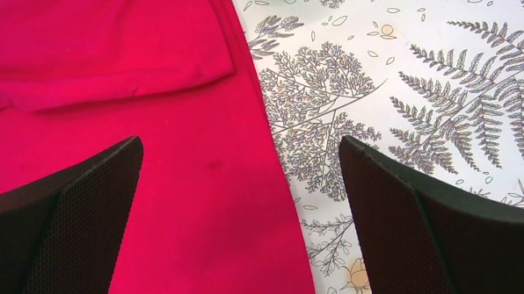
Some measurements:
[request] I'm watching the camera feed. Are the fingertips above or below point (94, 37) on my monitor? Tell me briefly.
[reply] The fingertips appear below point (94, 37) in the frame.
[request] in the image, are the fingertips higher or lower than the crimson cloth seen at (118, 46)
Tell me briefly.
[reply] The fingertips are lower in the image.
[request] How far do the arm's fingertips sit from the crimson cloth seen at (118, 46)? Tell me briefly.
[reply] 156 mm.
